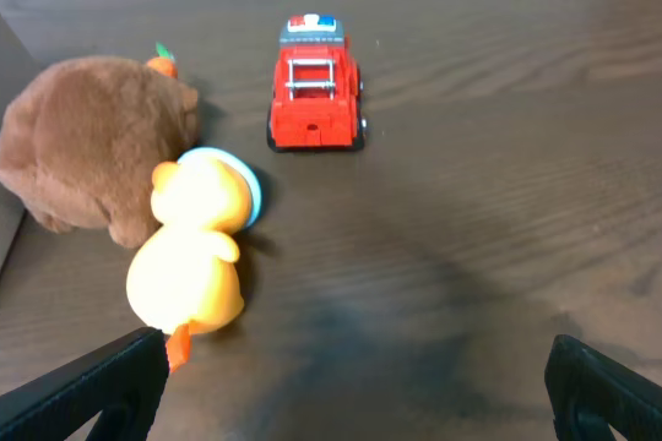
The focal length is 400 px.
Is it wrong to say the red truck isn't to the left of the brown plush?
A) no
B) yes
A
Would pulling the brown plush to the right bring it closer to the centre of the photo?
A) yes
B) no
A
